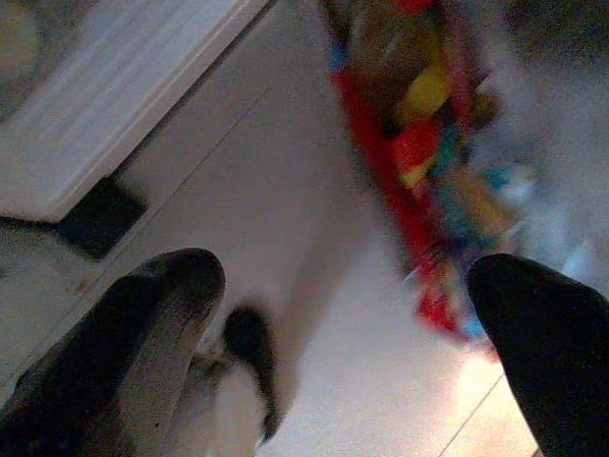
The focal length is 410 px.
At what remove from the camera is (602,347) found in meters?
0.063

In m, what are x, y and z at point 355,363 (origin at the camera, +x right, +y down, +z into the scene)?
(0.086, 0.229, 0.692)

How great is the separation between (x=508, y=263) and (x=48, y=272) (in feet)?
2.424

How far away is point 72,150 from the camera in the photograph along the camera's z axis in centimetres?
58.4

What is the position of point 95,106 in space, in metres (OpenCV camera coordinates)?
(-0.301, -0.175, 0.588)

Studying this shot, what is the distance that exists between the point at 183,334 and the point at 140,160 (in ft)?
2.124

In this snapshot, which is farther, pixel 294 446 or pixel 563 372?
pixel 294 446

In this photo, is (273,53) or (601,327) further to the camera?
(273,53)

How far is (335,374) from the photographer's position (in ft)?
2.257

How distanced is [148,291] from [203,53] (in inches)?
26.25

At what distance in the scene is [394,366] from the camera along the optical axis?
70.1 cm

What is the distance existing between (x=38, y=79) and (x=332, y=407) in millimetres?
662

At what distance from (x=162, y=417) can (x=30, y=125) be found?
2.107 ft

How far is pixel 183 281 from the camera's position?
0.083m

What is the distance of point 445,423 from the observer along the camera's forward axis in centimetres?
70.5

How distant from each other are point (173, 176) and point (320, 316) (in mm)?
332

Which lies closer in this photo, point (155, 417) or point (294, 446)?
point (155, 417)

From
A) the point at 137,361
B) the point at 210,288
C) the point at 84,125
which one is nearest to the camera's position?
the point at 137,361

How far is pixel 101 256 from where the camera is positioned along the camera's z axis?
66.2 centimetres

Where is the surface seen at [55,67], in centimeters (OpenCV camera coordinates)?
(-34.8, -22.5, 57.3)

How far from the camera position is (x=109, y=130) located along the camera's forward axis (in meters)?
0.595

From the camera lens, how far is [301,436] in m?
0.678

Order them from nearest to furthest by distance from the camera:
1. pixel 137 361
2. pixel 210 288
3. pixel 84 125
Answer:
pixel 137 361 < pixel 210 288 < pixel 84 125
